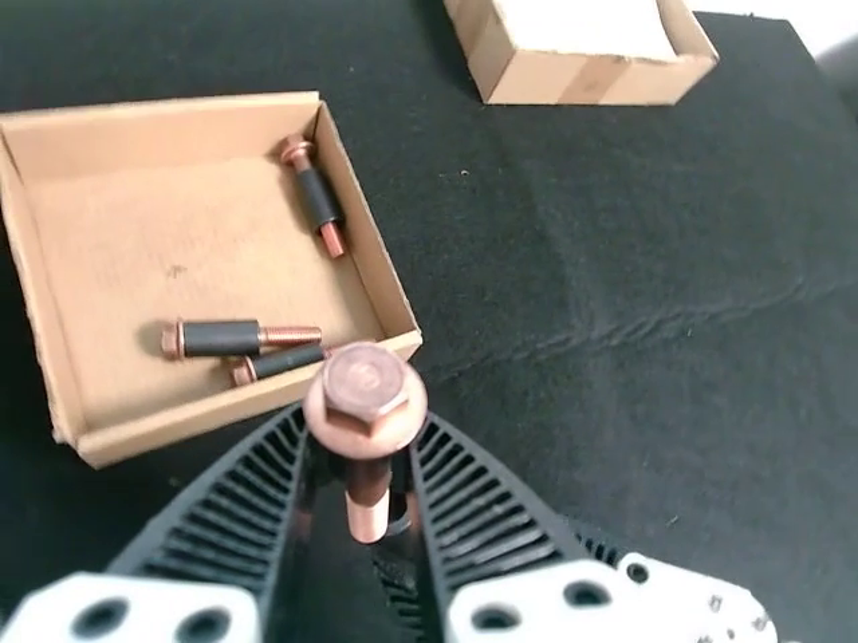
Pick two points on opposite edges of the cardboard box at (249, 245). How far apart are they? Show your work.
Real span ≈ 16.0 cm
Edge pixels: (26, 297), (370, 217)
Apparent span = √((370 - 26)² + (297 - 217)²) = 353 px
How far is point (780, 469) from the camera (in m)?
0.356
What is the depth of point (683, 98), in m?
0.533
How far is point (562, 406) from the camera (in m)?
0.335
